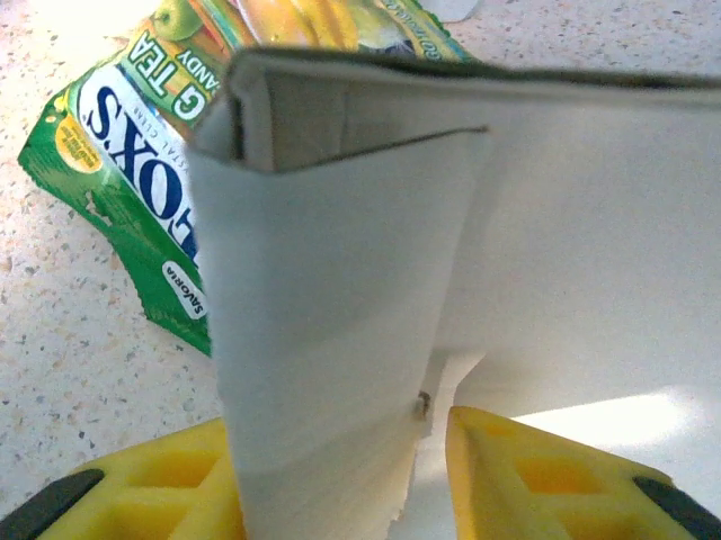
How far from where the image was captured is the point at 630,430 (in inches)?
5.64

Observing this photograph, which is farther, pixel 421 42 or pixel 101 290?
pixel 101 290

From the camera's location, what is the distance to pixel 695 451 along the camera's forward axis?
0.473 ft

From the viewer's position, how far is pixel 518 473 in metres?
0.07

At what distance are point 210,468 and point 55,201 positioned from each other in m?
0.16

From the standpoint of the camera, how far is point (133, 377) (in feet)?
0.50

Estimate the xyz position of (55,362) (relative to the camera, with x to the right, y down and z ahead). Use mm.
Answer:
(-108, 33, 153)

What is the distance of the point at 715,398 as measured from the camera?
5.74 inches

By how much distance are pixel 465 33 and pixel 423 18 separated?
0.07 m

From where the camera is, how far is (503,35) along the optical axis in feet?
0.68

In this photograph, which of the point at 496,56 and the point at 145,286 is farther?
the point at 496,56

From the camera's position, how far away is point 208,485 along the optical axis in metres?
0.06

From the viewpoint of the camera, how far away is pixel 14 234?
0.558 ft

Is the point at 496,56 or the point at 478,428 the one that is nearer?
the point at 478,428

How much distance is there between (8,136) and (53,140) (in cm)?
3.5

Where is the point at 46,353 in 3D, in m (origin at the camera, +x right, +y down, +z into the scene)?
(-0.112, 0.030, 0.154)

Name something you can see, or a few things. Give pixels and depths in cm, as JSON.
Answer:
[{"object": "green candy packet", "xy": [135, 169], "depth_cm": 15.4}]

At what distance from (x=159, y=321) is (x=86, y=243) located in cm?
4.8
